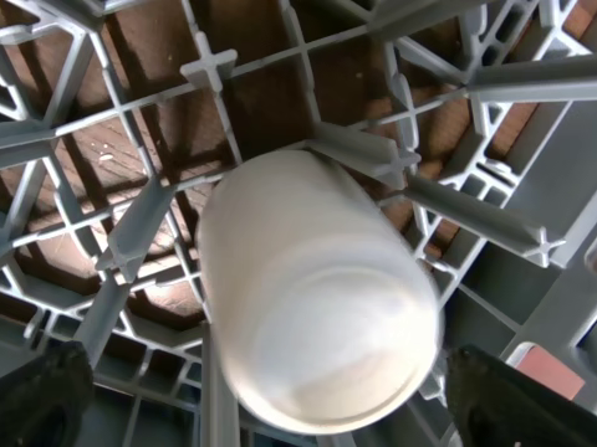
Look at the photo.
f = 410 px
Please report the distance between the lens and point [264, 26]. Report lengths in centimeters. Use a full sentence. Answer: The camera sees point [264, 26] at a depth of 17.1 cm.
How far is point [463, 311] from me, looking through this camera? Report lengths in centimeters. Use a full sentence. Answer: Point [463, 311] lies at roughly 20.8 cm from the camera.
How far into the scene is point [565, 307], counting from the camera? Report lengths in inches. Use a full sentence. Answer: The z-distance from the camera to point [565, 307] is 6.4 in.
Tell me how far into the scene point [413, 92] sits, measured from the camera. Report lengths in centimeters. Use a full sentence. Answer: The range from the camera to point [413, 92] is 19.0 cm.
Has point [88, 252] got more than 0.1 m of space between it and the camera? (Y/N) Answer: Y
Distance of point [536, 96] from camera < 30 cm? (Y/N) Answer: Y
